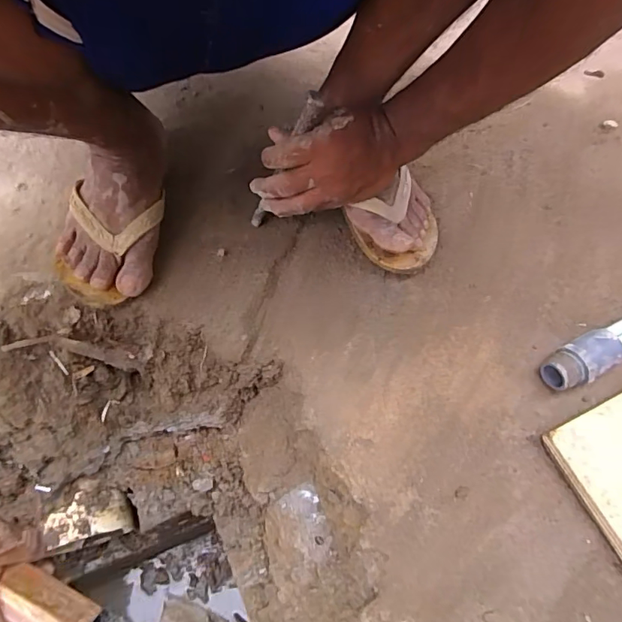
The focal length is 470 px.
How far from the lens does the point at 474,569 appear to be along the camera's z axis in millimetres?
392

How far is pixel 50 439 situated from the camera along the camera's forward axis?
496mm

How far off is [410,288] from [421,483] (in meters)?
0.200

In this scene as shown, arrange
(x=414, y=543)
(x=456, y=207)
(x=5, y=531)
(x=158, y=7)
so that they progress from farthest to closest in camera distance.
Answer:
(x=456, y=207) > (x=158, y=7) > (x=414, y=543) > (x=5, y=531)

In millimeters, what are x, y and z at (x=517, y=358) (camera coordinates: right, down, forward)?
(211, 49, 475)

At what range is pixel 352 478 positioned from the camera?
16.54 inches

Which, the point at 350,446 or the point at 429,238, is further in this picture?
the point at 429,238

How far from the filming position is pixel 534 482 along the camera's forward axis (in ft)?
1.385

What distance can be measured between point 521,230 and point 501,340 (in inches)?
5.91

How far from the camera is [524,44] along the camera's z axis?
0.303 m

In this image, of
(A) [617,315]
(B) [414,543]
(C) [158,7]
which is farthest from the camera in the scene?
(A) [617,315]

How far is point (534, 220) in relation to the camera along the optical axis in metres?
0.558

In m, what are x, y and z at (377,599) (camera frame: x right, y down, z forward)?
(0.054, 0.234, 0.379)

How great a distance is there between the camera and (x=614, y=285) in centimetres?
51.9

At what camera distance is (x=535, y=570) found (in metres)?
0.393

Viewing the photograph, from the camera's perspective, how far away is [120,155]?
1.487 ft

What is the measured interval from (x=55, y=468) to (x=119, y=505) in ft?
0.332

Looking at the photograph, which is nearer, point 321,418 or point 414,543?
point 414,543

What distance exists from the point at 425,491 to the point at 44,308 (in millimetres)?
416

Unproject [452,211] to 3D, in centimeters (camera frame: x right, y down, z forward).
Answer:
(17.0, -12.0, 55.9)

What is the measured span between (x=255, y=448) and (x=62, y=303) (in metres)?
0.256

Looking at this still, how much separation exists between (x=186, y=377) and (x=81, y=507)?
20.5 cm

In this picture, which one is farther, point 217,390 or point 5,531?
point 217,390
